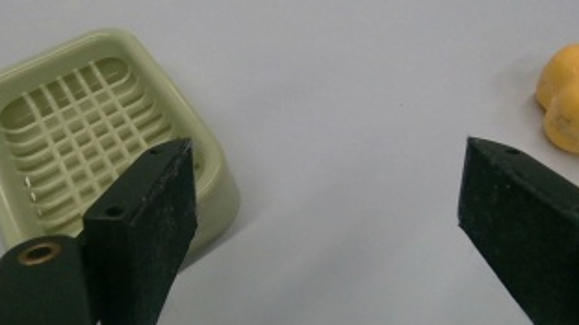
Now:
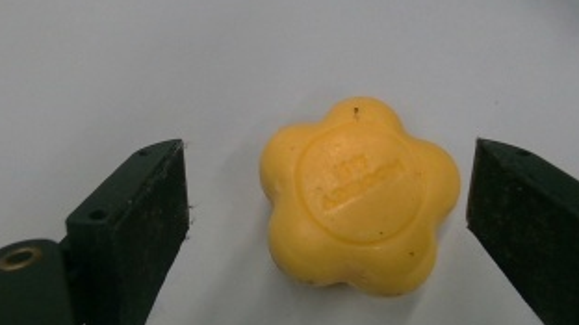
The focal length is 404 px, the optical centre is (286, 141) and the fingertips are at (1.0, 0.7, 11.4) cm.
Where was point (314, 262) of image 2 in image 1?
out of view
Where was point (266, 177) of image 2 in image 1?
[561, 67]
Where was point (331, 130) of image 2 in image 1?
out of view
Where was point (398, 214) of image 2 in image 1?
out of view
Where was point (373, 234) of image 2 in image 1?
out of view
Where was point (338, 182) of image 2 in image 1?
out of view
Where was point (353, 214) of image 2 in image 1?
out of view
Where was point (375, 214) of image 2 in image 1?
out of view
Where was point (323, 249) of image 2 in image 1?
out of view
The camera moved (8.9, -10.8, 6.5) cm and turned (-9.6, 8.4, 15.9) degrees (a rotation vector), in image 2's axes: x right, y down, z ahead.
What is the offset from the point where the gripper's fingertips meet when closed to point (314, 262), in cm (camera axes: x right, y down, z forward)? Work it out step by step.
In image 1: out of view, so can't triangulate
Depth by eye ≈ 11.4 cm
Right of the camera = (x - centre x) * depth / focal length = (314 - 286) * 11.4 / 404 = 0.8 cm
Down from the camera = (y - centre y) * depth / focal length = (262 - 141) * 11.4 / 404 = 3.4 cm
Offset = (right, down, depth) - fingertips = (0.8, 3.4, 11.4) - (1.0, 0.7, 11.4) = (-0.2, 2.7, 0.0) cm
Between the fingers? no
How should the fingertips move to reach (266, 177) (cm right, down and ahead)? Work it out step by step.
In image 1: (561, 67)
Lens distortion: small
Without the rotation = (561, 67) rotated by (9.6, -8.4, -15.9) degrees = (457, -61)
Parallax in y = -61 - 177 = -238 px
Pixels from centre = -61 - 141 = -202 px
Depth = (focal length * move down - pixels from centre * move ahead) / parallax = (404 * (-10.8) - (-202) * 6.5) / (-238) = (-4363.2 - (-1313)) / (-238) = -3050.2 / (-238) = 12.8 cm
Right of the camera = (x - centre x) * depth / focal length = (266 - 286) * 12.8 / 404 = -0.6 cm
Down from the camera = (y - centre y) * depth / focal length = (177 - 141) * 12.8 / 404 = 1.1 cm
Offset = (right, down, depth) - fingertips = (-0.6, 1.1, 12.8) - (1.0, 0.7, 11.4) = (-1.6, 0.4, 1.4) cm
Between the fingers? maybe
